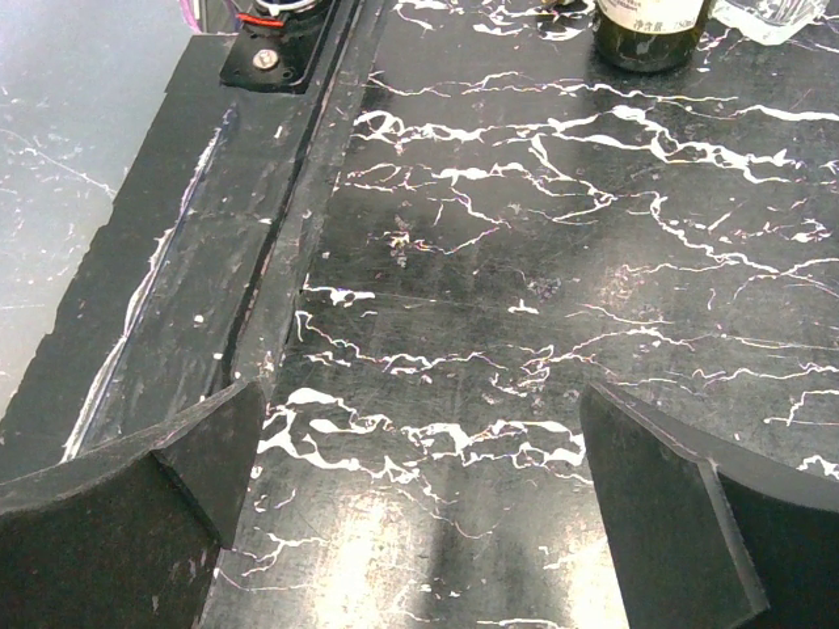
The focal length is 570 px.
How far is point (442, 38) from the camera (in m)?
0.425
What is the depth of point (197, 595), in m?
0.108
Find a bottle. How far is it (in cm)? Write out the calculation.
Position in the image: (649, 29)
Edge pixels: (595, 36), (700, 36)
Apparent size = 700 - 595 = 105 px
Real size ≈ 6.6 cm
Depth = focal length * real size / apparent size = 570 * 6.6 / 105 = 35.8 cm
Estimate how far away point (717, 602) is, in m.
0.080
